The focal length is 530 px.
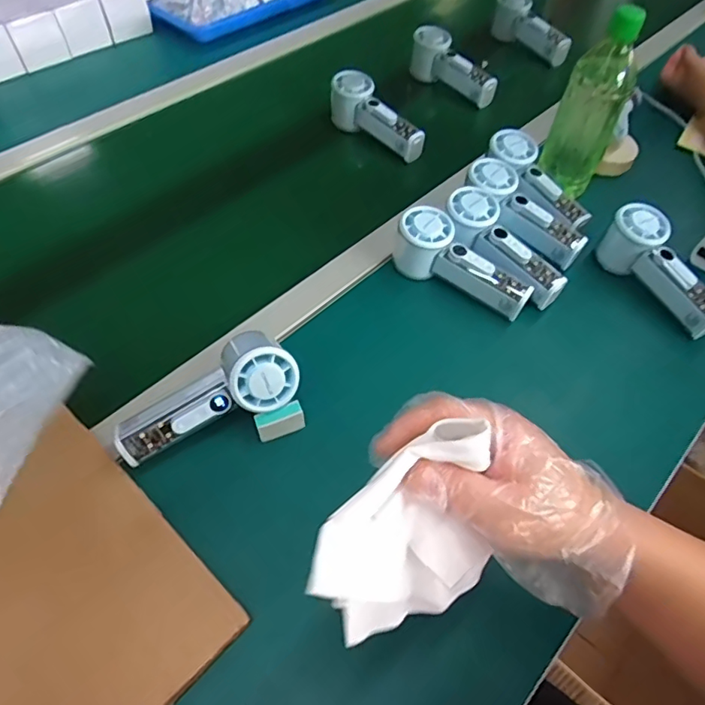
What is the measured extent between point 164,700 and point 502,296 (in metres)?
0.429

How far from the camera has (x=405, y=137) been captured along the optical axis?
0.683 m

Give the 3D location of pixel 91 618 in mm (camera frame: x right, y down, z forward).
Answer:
(-173, 177, 353)

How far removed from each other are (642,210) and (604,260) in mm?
61

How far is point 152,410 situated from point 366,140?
1.653ft

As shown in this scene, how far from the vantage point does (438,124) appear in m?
0.837

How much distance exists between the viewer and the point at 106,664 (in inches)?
13.60

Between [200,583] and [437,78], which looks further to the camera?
[437,78]

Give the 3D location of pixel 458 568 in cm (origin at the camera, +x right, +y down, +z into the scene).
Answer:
(5.7, 11.7, 28.2)

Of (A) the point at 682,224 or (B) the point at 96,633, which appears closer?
(B) the point at 96,633

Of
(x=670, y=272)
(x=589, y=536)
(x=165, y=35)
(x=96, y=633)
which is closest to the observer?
(x=589, y=536)

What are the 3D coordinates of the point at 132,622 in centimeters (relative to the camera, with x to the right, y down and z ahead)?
(-14.8, 18.3, 35.8)

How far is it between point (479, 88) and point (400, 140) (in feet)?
0.586

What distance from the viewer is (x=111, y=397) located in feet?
2.003

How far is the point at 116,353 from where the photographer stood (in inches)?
24.43

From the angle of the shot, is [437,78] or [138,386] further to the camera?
[437,78]

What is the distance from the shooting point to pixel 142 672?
34.9 cm

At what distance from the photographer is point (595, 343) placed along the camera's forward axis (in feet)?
2.105

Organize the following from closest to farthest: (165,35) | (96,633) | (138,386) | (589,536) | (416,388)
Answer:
1. (589,536)
2. (96,633)
3. (138,386)
4. (416,388)
5. (165,35)

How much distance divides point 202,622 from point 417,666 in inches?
6.03

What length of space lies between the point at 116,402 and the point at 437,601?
0.465 metres

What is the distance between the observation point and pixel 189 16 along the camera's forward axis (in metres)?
0.853

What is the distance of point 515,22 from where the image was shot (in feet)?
2.895
